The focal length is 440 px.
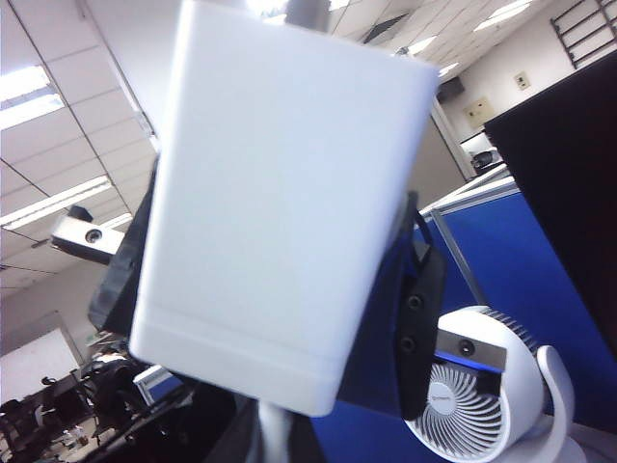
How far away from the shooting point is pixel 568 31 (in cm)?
481.9

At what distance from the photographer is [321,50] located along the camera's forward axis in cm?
6.8

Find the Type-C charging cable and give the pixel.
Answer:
(274,434)

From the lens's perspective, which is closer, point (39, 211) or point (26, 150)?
point (26, 150)

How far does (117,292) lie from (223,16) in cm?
9.9

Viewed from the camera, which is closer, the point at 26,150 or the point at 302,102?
the point at 302,102

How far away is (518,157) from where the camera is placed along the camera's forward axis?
42.4 cm

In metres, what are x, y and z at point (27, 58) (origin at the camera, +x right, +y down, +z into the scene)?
(-1.519, -0.910, 2.324)

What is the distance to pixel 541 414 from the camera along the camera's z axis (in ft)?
2.137

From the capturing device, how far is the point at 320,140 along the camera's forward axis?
0.070 m

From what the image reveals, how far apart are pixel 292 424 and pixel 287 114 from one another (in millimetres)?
58

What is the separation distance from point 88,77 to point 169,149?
121.30 inches

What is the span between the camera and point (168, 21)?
1.970 meters

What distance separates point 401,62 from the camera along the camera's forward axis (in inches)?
2.65

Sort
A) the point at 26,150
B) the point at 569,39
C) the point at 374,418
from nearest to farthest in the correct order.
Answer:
the point at 374,418 < the point at 26,150 < the point at 569,39

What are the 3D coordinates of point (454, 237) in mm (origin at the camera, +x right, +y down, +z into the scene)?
(271, 15, 847)

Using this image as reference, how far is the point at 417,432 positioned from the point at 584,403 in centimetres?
29.0

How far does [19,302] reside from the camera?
13.404 ft
